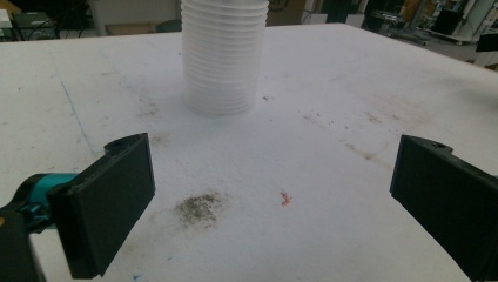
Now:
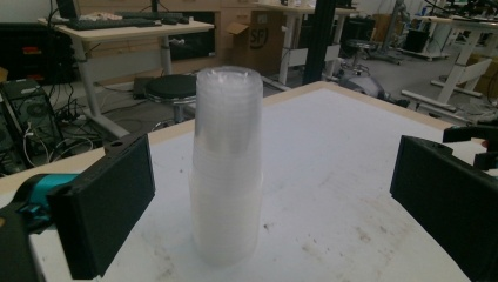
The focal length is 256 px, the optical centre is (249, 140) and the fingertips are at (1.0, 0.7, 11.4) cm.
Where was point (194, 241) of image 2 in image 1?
[184, 97]
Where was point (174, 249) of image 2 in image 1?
[161, 100]
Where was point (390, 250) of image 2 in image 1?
[402, 132]
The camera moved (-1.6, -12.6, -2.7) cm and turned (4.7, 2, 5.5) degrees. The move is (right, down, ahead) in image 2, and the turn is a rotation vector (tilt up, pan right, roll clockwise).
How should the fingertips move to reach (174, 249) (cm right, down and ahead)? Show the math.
Same point in image 1: (161, 100)
Lens distortion: small
Without the rotation = (161, 100) rotated by (-4.7, -2, -5.5) degrees = (149, 130)
Parallax in y = 130 - 249 = -119 px
Pixels from centre = 130 - 140 = -10 px
Depth = (focal length * move down - pixels from centre * move ahead) / parallax = (256 * (-12.6) - (-10) * (-2.7)) / (-119) = (-3225.6 - 27) / (-119) = -3252.6 / (-119) = 27.3 cm
Right of the camera = (x - centre x) * depth / focal length = (174 - 249) * 27.3 / 256 = -8.0 cm
Down from the camera = (y - centre y) * depth / focal length = (249 - 140) * 27.3 / 256 = 11.6 cm
Offset = (right, down, depth) - fingertips = (-8.0, 11.6, 27.3) - (1.0, 0.7, 11.4) = (-9.0, 10.9, 15.9) cm
Would closing now pinch that exact spot? no
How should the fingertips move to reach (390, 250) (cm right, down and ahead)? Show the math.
Same point in image 1: (402, 132)
Lens distortion: small
Without the rotation = (402, 132) rotated by (-4.7, -2, -5.5) degrees = (389, 139)
Parallax in y = 139 - 250 = -111 px
Pixels from centre = 139 - 140 = -1 px
Depth = (focal length * move down - pixels from centre * move ahead) / parallax = (256 * (-12.6) - (-1) * (-2.7)) / (-111) = (-3225.6 - 2.7) / (-111) = -3228.3 / (-111) = 29.1 cm
Right of the camera ≈ 16.3 cm
Down from the camera ≈ 12.6 cm
Offset = (right, down, depth) - fingertips = (16.3, 12.6, 29.1) - (1.0, 0.7, 11.4) = (15.3, 11.9, 17.7) cm
Would closing now pinch that exact spot? no
